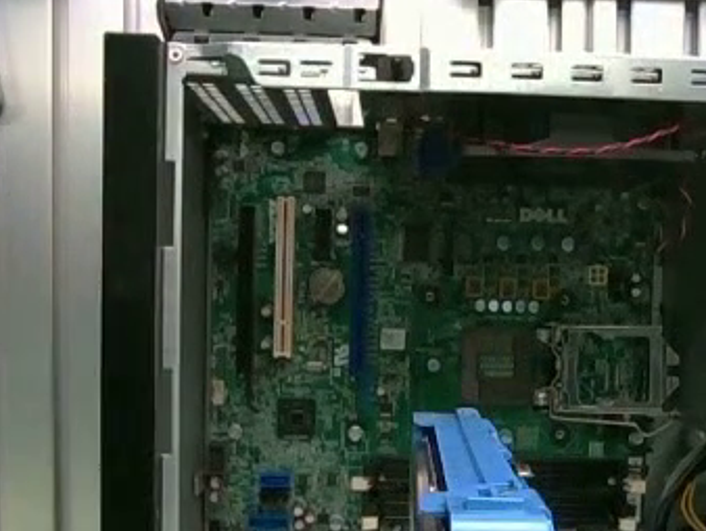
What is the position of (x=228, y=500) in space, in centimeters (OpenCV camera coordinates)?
(-6.8, 13.0, 45.5)

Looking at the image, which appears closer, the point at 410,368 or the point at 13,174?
the point at 410,368

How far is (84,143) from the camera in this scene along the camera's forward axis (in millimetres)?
481

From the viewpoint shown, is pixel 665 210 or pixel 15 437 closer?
pixel 665 210

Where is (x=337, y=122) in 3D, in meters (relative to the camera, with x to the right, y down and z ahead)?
(-0.007, -0.075, 0.444)

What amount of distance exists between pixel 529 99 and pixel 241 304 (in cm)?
21.4

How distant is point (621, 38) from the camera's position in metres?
0.47

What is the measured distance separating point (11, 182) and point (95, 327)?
93 mm

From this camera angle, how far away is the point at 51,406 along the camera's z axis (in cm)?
47.9

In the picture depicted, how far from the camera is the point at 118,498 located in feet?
0.99

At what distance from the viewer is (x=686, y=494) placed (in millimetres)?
422

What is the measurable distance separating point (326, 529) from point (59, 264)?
21.1 cm

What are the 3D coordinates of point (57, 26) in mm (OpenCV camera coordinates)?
(-164, -132, 484)

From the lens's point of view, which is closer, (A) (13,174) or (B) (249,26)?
(B) (249,26)

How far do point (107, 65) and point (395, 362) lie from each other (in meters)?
0.22

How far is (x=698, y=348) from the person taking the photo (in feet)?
1.30

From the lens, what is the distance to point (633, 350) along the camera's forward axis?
443 mm

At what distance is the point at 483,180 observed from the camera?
453mm

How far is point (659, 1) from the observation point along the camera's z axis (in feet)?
1.53

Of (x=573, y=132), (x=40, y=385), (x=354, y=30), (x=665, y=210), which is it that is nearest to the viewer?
(x=573, y=132)

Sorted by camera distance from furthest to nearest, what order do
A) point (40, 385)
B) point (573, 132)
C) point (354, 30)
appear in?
point (40, 385)
point (354, 30)
point (573, 132)

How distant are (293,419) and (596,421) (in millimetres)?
166

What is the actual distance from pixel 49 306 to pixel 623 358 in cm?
32.3
